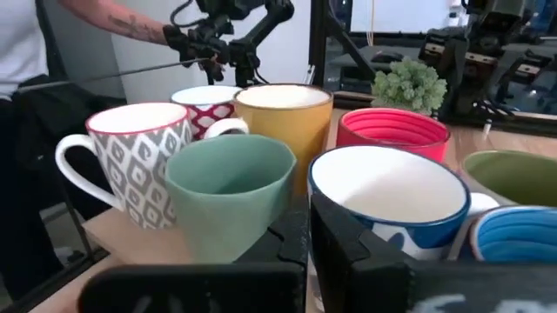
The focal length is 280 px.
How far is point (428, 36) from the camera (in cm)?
49.6
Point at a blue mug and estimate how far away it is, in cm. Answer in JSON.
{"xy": [403, 194], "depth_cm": 18.5}
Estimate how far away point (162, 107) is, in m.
0.268
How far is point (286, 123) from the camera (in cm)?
22.3
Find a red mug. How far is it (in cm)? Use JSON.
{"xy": [403, 129], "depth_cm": 26.4}
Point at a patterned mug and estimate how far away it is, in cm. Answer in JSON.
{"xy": [140, 133], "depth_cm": 21.5}
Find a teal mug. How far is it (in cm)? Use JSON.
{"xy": [229, 176], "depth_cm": 23.0}
